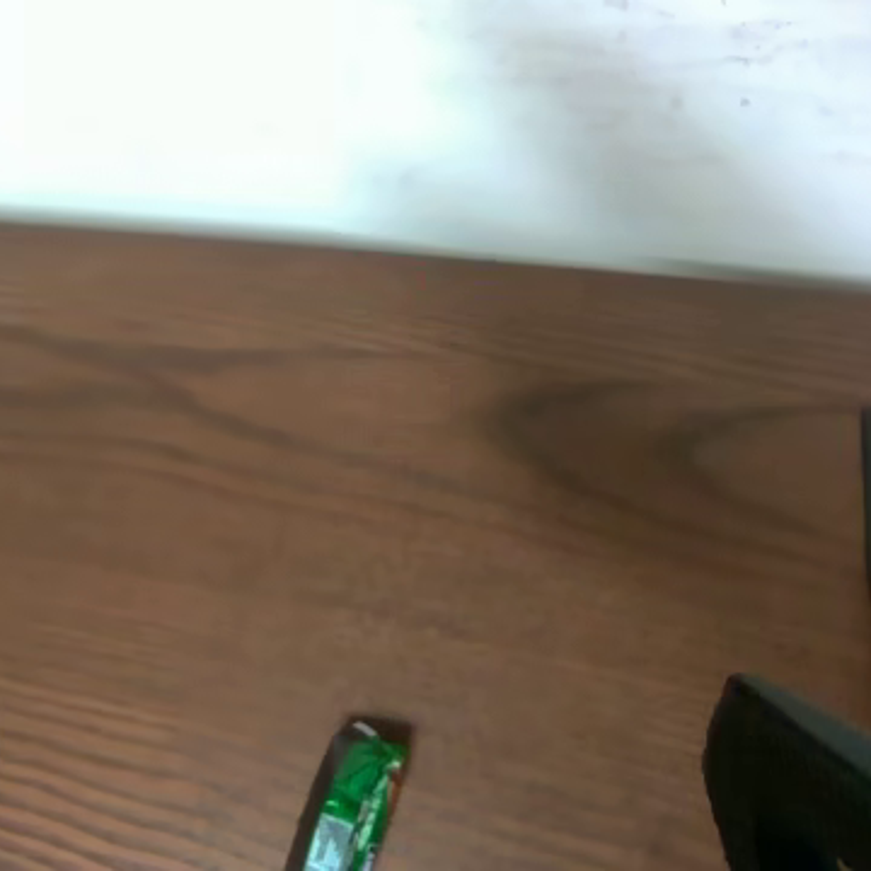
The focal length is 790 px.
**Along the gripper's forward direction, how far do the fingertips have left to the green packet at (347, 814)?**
14.9 cm.

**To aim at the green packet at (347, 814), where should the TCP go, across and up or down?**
Right by 0.3 cm, then down by 20.8 cm.

